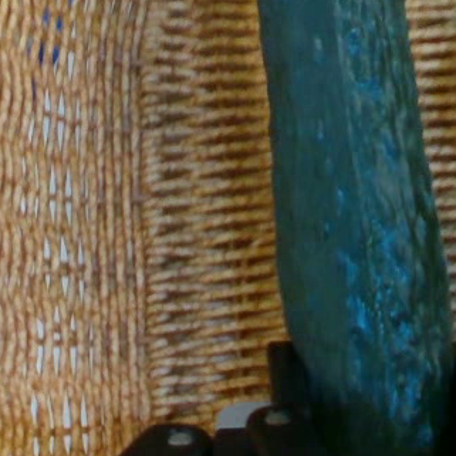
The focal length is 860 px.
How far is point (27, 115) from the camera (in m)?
0.228
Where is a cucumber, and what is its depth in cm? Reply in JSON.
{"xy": [360, 250], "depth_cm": 15.4}
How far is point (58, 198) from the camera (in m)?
0.229
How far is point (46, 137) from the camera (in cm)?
23.1
